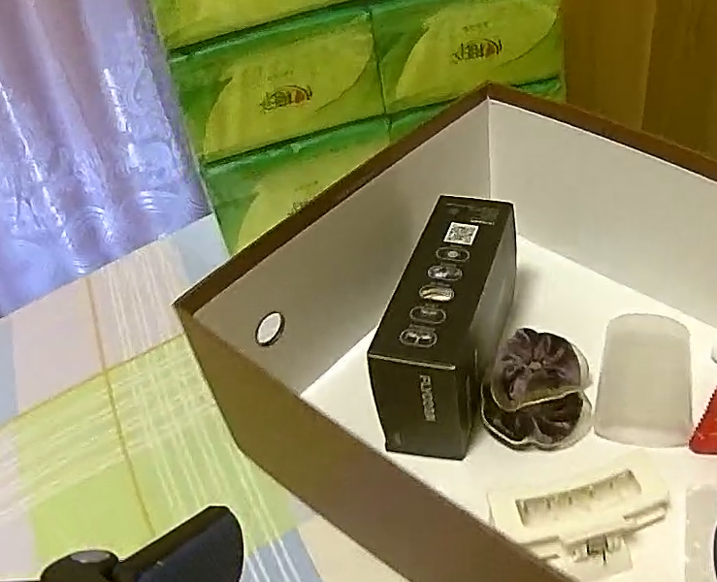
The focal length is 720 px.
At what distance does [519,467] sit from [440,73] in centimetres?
26.6

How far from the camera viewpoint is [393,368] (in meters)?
0.343

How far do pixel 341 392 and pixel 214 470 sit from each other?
0.088m

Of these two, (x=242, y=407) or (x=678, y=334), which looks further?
(x=678, y=334)

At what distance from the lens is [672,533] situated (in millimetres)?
327

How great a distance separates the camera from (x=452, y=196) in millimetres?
464

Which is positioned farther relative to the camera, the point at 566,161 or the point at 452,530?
the point at 566,161

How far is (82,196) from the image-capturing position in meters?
1.365

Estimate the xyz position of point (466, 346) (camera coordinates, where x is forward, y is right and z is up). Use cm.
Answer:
(34.6, 5.2, -2.7)

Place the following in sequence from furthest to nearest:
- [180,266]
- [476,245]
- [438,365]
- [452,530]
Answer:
1. [180,266]
2. [476,245]
3. [438,365]
4. [452,530]

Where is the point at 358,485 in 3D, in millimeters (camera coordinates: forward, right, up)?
(294, -1, -80)

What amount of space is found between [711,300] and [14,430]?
464 mm

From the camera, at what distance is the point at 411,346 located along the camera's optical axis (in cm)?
34.1

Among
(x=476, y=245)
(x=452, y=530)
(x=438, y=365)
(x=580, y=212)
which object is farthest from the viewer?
(x=580, y=212)

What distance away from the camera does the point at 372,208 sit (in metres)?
0.409

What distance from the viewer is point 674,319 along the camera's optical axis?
0.397m

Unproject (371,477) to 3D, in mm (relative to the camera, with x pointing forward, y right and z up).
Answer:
(276, 4, -72)

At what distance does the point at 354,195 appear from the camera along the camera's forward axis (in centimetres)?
39.3

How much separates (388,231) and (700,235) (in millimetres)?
185

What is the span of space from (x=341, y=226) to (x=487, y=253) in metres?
0.080

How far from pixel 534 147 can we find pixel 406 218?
0.316ft

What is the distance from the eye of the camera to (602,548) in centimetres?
31.7

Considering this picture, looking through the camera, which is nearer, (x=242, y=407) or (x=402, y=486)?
(x=402, y=486)
